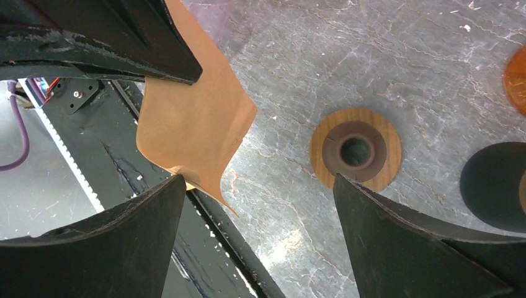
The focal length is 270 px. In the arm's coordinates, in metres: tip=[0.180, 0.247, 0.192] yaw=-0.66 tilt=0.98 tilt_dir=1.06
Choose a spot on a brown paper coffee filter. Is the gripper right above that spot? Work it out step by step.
Brown paper coffee filter: at (196, 118)
Going straight down, the gripper lands at: (292, 175)
Offset right in the image ~ -0.039 m
Offset up in the image ~ 0.038 m
Image right, in the arm's axes = (cos(yaw), sin(yaw)) = (cos(-0.66), sin(-0.66)) = (0.790, -0.613)
Image up, in the arm's axes = (-sin(yaw), cos(yaw)) = (0.613, 0.790)
Move = offset right * image right + offset up * image up = -0.039 * (0.790, -0.613) + 0.038 * (0.613, 0.790) = (-0.008, 0.054) m
New position = tip + move = (0.180, 0.247) + (-0.008, 0.054) = (0.172, 0.301) m
Length of the move = sqrt((-0.008)**2 + 0.054**2) = 0.055 m
Lined up (within 0.02 m)? 0.055 >= 0.02, so no
